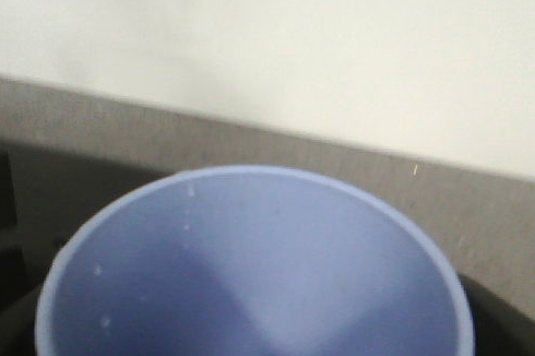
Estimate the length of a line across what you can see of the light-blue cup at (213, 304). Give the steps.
Actual span ≈ 7.3 cm
Edge pixels: (39, 304), (466, 304)
Apparent span = 466 − 39 = 427 px
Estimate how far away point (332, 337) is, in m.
0.156
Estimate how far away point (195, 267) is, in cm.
16.9
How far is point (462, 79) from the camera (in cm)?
43.2
